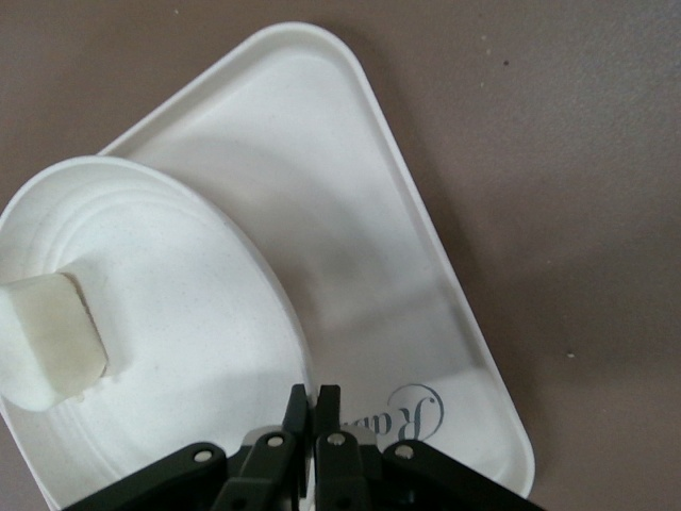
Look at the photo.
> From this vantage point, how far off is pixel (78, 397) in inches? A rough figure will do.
9 inches
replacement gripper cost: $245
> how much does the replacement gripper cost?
the replacement gripper costs $245.
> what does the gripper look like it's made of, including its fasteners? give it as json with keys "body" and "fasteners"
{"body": "black plastic or coated metal", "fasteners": "metal"}
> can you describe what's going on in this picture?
a round white dish sits on a white tray with rounded corners, all on a brownish surface. there's a pale, blocky object in the dish at the left. a black gripper reaches in from the bottom, partly covering some dark lettering on the tray.
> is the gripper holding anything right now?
it doesn't look like it's holding anything, though its tips are right by the rim of the round dish.
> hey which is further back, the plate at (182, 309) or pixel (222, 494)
The plate at (182, 309)
